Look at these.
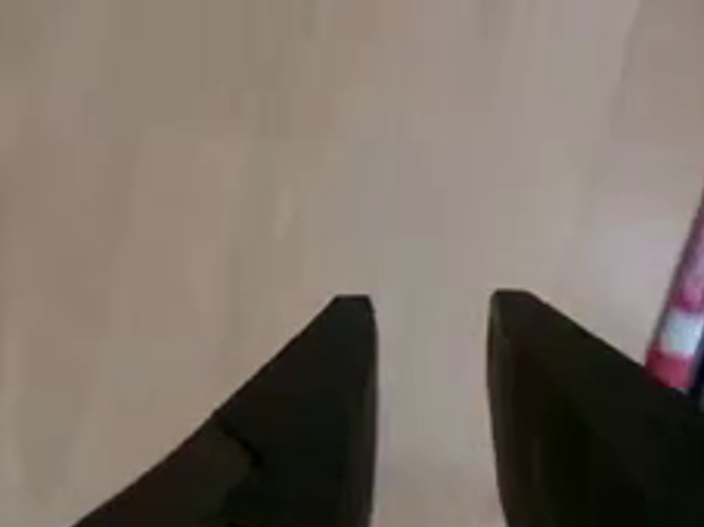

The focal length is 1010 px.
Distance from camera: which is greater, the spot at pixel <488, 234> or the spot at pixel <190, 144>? the spot at pixel <488, 234>
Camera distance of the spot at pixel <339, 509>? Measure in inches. 2.9 in
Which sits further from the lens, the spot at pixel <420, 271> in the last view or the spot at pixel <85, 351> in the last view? the spot at pixel <420, 271> in the last view
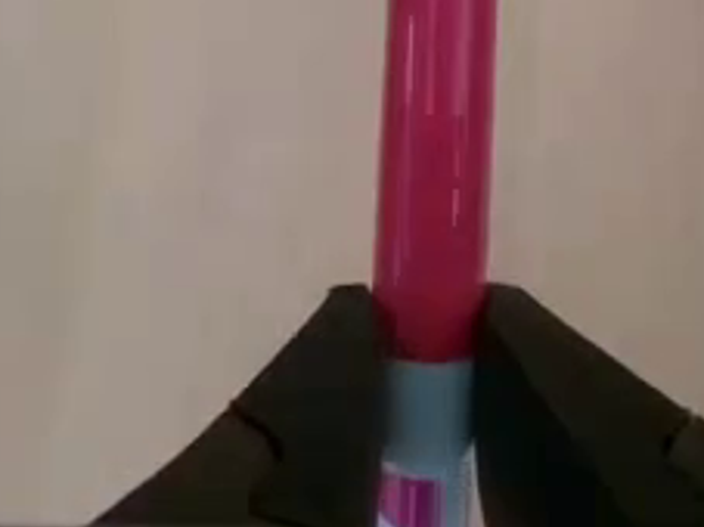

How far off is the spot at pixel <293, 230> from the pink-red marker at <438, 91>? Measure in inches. 5.1 in
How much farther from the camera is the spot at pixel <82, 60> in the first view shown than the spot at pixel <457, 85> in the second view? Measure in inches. 4.0 in
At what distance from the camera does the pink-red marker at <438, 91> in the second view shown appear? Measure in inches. 3.9 in
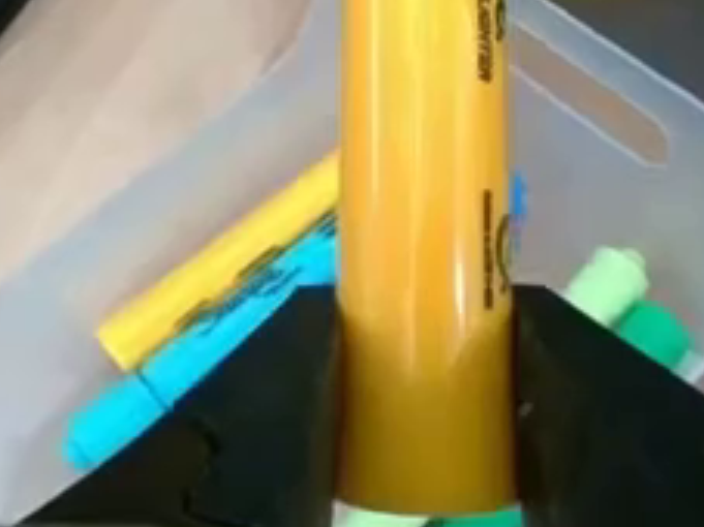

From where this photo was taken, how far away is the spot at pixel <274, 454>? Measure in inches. 2.8 in
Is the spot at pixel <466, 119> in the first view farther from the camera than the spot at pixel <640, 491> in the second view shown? yes
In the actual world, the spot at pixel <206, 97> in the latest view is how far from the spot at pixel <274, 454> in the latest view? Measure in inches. 11.1 in
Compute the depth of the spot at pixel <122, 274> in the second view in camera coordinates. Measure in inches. 8.9 in
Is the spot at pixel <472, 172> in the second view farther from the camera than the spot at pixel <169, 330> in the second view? no
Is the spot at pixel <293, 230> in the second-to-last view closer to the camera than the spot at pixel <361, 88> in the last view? no
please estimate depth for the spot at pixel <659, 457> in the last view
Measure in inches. 2.8 in
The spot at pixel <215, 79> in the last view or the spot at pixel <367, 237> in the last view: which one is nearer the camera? the spot at pixel <367, 237> in the last view
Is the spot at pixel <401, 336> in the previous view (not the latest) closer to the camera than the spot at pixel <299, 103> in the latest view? yes
